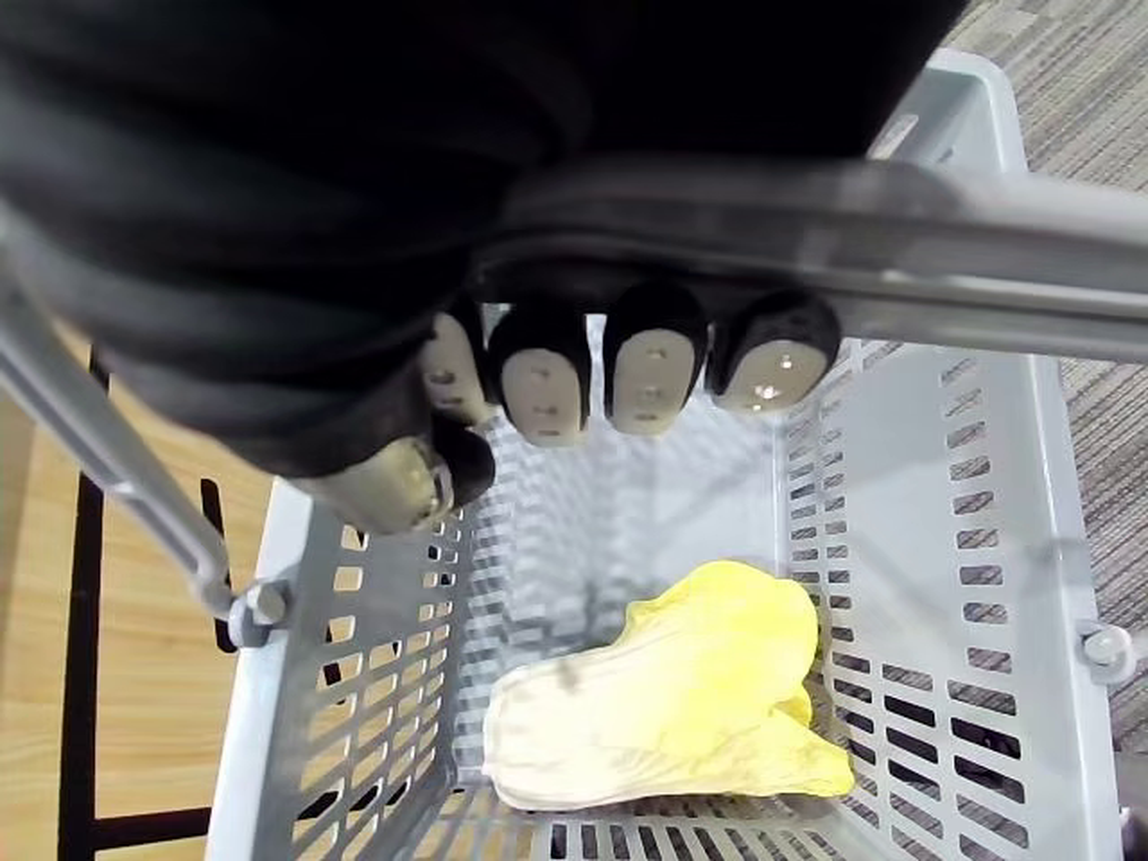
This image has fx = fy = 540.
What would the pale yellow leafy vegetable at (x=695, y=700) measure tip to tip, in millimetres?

Somewhere around 163 millimetres.

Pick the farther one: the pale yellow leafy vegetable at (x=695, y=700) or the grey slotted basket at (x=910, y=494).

Probably the pale yellow leafy vegetable.

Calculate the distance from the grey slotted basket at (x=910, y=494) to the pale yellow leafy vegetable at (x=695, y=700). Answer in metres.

Roughly 0.142 metres.

